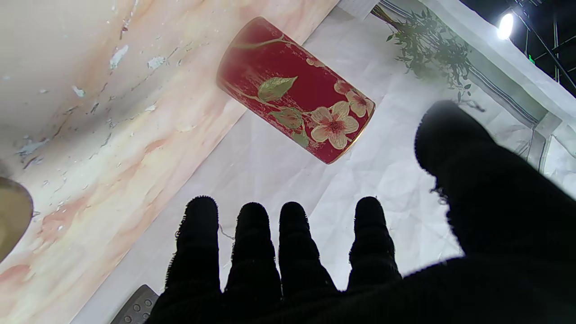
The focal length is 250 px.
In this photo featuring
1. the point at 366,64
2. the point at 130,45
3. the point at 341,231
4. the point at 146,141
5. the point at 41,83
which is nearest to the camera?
the point at 41,83

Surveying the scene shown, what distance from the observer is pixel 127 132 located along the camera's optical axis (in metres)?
0.197

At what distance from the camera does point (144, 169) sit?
271 mm

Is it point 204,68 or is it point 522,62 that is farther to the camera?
point 522,62

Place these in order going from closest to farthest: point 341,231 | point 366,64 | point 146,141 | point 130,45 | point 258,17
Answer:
point 130,45
point 146,141
point 258,17
point 341,231
point 366,64

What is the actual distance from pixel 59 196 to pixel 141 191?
0.441ft

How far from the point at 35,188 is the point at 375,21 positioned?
2.944 ft

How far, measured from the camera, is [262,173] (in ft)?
1.689

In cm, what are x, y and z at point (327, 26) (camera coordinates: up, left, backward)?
(39.8, -10.4, -73.7)

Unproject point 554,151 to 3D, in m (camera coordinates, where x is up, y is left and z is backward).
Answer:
(0.024, -0.856, -0.789)

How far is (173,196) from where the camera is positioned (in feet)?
1.486

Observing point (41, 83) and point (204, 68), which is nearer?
point (41, 83)

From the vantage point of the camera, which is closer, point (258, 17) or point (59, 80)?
point (59, 80)

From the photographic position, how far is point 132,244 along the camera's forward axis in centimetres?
40.7

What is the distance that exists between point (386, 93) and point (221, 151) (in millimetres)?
473

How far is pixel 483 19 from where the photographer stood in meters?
0.848

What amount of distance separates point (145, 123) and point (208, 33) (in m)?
0.094

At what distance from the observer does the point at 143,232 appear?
42.6 centimetres

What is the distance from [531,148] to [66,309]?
117.2 cm

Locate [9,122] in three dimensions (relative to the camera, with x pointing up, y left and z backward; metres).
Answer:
(0.016, 0.127, -0.108)

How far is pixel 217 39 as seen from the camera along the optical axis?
0.755 feet

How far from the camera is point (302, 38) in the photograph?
611mm

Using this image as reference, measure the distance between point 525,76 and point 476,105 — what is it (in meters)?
0.255
